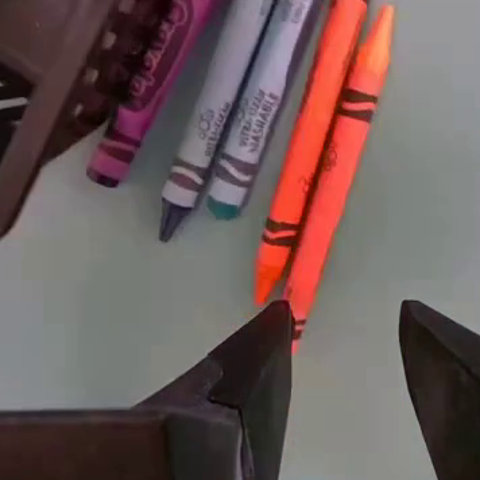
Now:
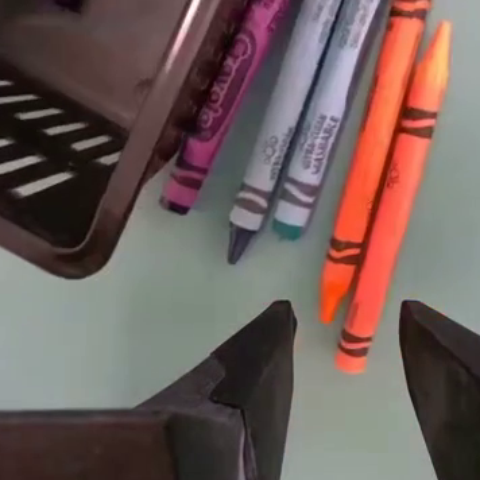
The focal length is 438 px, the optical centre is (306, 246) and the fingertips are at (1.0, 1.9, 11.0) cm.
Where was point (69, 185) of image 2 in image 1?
out of view
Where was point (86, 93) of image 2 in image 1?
[8, 51]
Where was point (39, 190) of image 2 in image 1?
out of view
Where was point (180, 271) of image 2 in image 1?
[107, 248]
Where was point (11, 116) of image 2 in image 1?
out of view
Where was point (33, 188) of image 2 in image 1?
out of view
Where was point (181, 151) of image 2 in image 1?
[111, 121]
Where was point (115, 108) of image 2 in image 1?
[35, 67]
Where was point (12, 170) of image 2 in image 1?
out of view
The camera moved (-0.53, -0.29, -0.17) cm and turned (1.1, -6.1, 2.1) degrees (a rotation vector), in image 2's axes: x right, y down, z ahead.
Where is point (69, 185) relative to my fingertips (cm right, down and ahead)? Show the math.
Match in image 1: out of view, so can't triangulate
Depth ≈ 9.6 cm
Right of the camera = (x − centre x) × depth ÷ focal length = (69 − 306) × 9.6 ÷ 438 = -5.2 cm
Down from the camera = (y − centre y) × depth ÷ focal length = (185 − 246) × 9.6 ÷ 438 = -1.3 cm
Offset = (right, down, depth) − fingertips = (-5.2, -1.3, 9.6) − (1.0, 1.9, 11.0) = (-6.2, -3.2, -1.4) cm
Between the fingers? no
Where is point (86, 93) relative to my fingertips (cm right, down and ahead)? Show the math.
Match in image 1: (8, 51)
Lens distortion: small, but the shift is too small to rely on once the turn is undone
Depth ≈ 11.7 cm
Right of the camera = (x − centre x) × depth ÷ focal length = (86 − 306) × 11.7 ÷ 438 = -5.9 cm
Down from the camera = (y − centre y) × depth ÷ focal length = (93 − 246) × 11.7 ÷ 438 = -4.1 cm
Offset = (right, down, depth) − fingertips = (-5.9, -4.1, 11.7) − (1.0, 1.9, 11.0) = (-6.9, -6.0, 0.7) cm
Between the fingers? no
